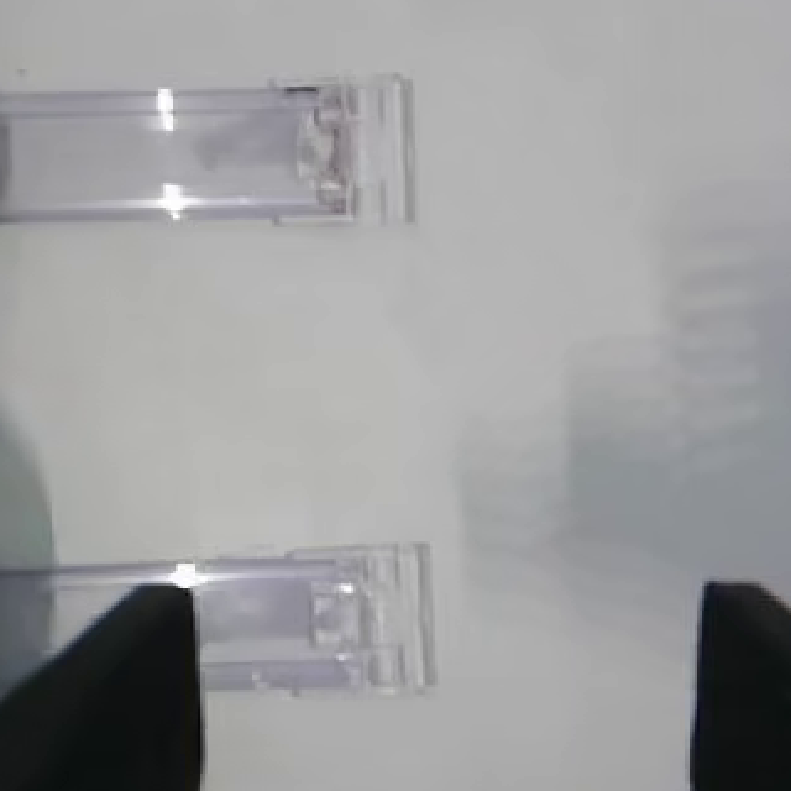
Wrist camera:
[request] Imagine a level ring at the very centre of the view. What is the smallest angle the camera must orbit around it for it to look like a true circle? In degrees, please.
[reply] 5
